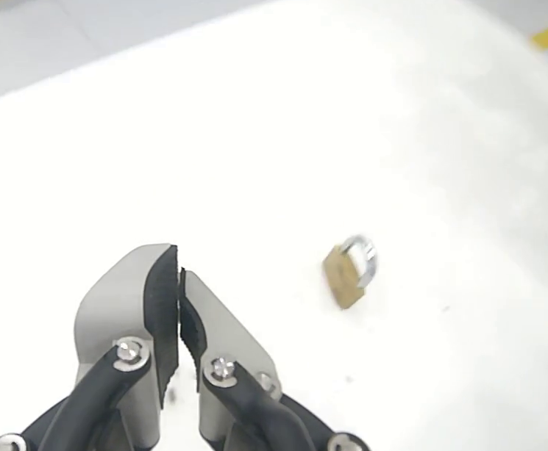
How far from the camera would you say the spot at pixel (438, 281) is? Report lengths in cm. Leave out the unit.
33.6
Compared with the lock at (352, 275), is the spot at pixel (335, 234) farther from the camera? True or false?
True.
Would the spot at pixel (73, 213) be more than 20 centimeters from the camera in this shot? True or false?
True.
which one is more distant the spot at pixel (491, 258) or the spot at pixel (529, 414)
spot at pixel (491, 258)
